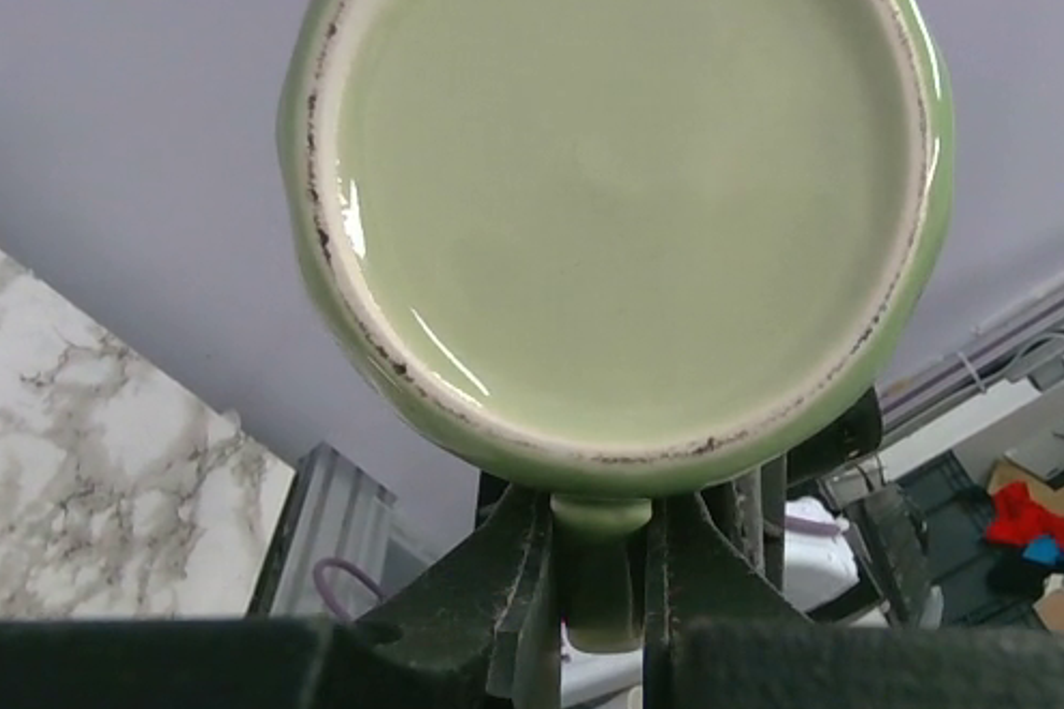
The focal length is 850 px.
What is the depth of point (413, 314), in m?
0.095
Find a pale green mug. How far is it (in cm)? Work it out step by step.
Location: (615, 112)
Opposite edges: (318, 302), (914, 4)
Size in the image = √((914 − 318)² + (302 − 4)²) = 666 px
Actual size ≈ 7.3 cm
Distance = focal length × actual size ÷ size in the image = 850 × 7.3 ÷ 666 = 9.3 cm
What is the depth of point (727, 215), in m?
0.094
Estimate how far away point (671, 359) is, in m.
0.096
